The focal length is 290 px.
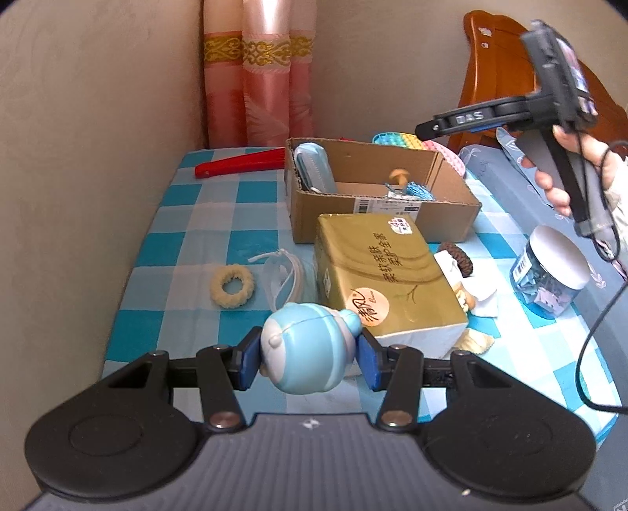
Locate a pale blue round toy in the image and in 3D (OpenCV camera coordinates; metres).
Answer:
(304, 348), at (-0.002, 0.034, 0.117)

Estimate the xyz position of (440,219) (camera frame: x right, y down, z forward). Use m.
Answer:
(0.152, -0.052, 0.315)

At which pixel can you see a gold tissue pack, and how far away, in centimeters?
(387, 275), 21.6 centimeters

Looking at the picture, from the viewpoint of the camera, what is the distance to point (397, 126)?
3.758ft

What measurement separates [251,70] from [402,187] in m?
0.355

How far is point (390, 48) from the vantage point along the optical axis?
0.890m

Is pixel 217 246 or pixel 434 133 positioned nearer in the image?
pixel 434 133

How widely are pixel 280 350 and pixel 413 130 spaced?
1311 millimetres

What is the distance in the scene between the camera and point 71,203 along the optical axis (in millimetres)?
167

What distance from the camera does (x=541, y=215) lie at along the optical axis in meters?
0.678

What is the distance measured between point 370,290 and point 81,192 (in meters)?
0.244

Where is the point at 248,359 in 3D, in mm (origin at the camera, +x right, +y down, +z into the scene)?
(-24, 36, 106)

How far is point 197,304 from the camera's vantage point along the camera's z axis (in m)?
0.258

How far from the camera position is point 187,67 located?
408 mm

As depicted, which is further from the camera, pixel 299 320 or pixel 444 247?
pixel 444 247

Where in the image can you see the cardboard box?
(377, 196)

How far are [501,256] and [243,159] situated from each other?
411 mm

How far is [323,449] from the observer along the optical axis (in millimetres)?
51

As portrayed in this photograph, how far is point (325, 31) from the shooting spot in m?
0.829

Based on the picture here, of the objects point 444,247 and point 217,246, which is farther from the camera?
point 217,246
